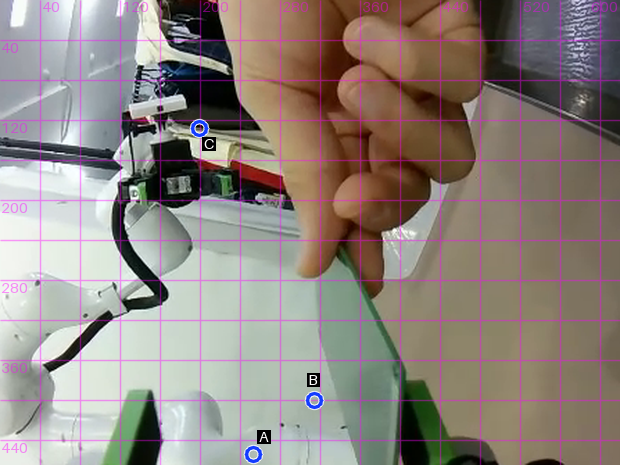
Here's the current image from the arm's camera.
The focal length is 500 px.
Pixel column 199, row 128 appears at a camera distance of 5.7 ft.
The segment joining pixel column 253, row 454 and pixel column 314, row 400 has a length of 4.4 ft.
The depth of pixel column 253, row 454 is 2.5 ft.
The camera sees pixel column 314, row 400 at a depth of 6.7 ft.
